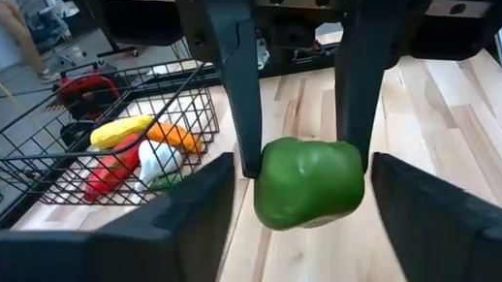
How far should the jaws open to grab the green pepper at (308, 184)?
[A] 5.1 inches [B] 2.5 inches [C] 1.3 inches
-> C
